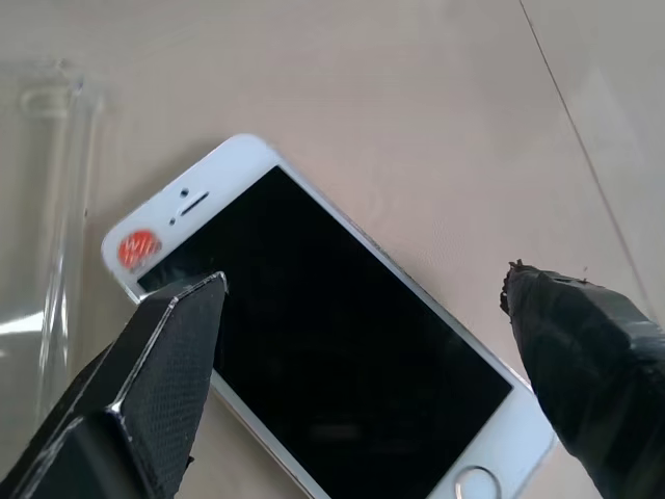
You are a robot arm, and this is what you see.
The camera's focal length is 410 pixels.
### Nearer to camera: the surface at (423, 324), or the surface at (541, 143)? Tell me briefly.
Pretty sure it's the surface at (423, 324).

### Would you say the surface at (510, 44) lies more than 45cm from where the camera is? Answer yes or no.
No

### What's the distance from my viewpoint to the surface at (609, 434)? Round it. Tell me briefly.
Its depth is about 6cm.

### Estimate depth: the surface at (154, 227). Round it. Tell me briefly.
Close to 12cm.

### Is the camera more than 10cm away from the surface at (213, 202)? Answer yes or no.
Yes

